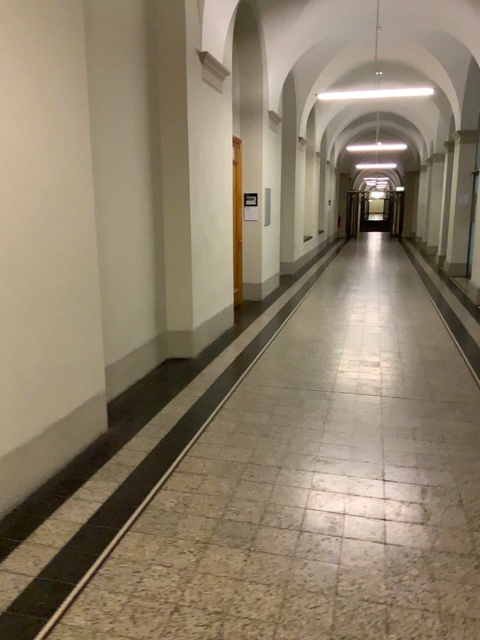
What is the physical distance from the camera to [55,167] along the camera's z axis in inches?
117

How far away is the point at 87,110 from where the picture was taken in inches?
129

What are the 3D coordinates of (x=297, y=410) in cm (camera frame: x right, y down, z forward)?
(45, 74, 407)

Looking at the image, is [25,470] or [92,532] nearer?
[92,532]

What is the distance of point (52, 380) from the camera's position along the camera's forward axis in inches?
121

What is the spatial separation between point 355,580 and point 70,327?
6.86 feet

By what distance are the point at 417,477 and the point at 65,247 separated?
96.2 inches

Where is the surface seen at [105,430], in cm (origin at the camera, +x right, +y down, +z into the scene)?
(-94, 82, 371)

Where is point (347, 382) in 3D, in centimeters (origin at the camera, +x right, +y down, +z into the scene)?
(95, 61, 466)

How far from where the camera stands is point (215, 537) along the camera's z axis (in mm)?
2523

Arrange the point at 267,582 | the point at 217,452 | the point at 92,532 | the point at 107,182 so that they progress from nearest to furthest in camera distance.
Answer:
the point at 267,582 < the point at 92,532 < the point at 217,452 < the point at 107,182

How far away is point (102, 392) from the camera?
12.4 feet

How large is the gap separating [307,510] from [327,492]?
8.3 inches

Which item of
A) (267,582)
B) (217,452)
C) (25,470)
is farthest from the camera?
(217,452)

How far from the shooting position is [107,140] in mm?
4102

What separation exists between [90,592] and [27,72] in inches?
97.4

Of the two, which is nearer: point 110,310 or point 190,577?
point 190,577

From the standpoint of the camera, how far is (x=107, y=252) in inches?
162

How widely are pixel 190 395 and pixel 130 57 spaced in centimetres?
280

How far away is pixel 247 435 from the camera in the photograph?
3641 mm

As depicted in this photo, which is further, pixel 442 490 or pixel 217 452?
pixel 217 452

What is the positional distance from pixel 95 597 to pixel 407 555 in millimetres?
1363

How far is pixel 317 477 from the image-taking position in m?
3.07
